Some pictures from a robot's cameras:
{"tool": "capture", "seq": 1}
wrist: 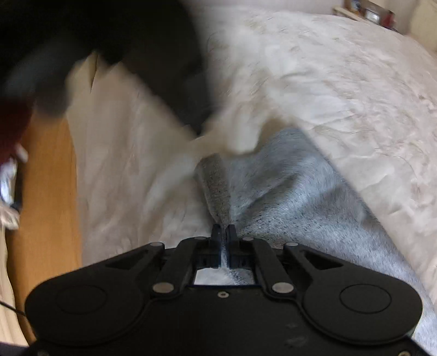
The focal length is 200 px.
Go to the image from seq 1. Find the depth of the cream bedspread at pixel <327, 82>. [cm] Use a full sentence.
From where the picture was taken, the cream bedspread at pixel <327, 82> is about 22.0 cm away.

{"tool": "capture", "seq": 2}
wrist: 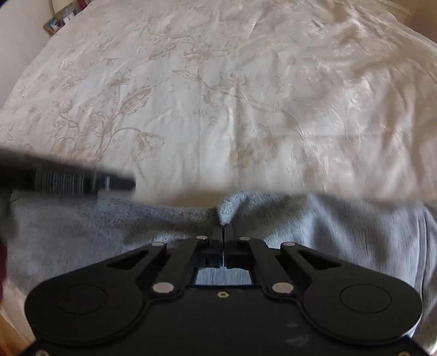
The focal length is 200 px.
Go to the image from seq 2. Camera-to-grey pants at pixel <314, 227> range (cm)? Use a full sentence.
The grey pants at pixel <314, 227> are at a depth of 14.5 cm.

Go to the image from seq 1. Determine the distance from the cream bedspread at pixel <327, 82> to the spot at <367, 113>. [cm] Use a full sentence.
A string stretched from the cream bedspread at pixel <327, 82> to the spot at <367, 113> would measure 6.7 cm.

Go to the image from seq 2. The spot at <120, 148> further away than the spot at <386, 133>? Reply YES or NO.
YES

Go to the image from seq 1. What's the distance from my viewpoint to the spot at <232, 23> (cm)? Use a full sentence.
Measured from the camera, the spot at <232, 23> is 31.7 cm away.

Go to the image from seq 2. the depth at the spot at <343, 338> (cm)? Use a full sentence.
Judging by eye, the spot at <343, 338> is 3.4 cm from the camera.

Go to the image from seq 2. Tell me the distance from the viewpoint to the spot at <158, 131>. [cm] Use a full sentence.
The picture puts the spot at <158, 131> at a depth of 24.0 cm.

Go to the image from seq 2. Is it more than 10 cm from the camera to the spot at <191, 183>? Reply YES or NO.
YES

